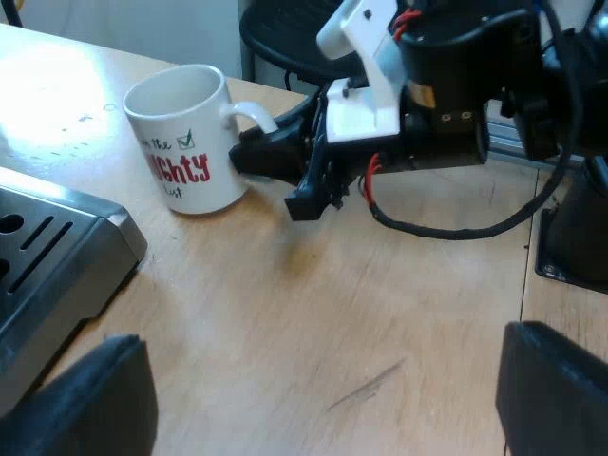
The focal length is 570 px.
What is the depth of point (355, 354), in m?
0.412
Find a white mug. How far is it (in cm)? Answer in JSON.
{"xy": [180, 142], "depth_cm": 42.8}
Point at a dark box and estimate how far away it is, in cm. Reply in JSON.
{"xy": [579, 237], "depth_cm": 43.7}
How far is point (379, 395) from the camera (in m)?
0.392
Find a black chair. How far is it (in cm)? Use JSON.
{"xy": [285, 38], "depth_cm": 113.1}
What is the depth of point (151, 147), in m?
0.437
